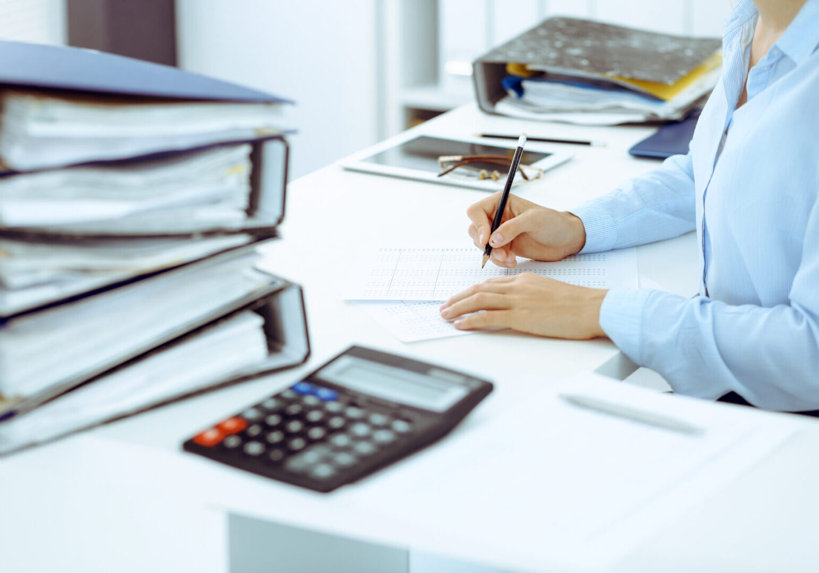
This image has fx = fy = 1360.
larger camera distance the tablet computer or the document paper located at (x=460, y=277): tablet computer
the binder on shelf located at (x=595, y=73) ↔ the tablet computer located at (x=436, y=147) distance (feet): 0.9
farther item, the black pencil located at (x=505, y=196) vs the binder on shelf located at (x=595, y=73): binder on shelf
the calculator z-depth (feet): 3.1
